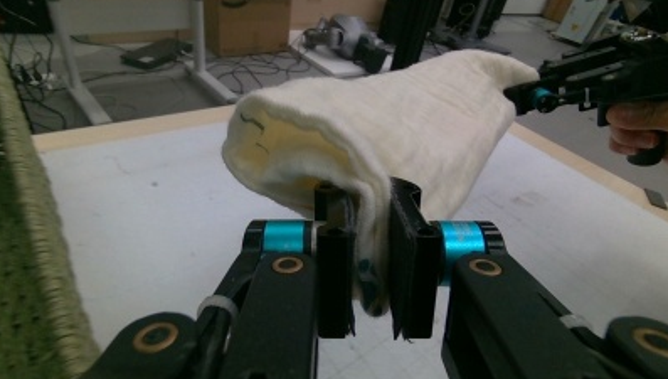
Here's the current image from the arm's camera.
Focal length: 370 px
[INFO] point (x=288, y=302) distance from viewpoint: 6.0 centimeters
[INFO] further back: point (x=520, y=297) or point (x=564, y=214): point (x=564, y=214)
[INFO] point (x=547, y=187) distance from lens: 47.7 centimeters
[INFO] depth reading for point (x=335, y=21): 255.8 centimeters
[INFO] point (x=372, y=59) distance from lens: 245.7 centimeters
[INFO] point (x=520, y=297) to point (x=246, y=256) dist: 5.4 centimeters
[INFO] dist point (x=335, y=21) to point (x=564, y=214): 245.9 centimeters
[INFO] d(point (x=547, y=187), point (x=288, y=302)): 50.6 centimeters
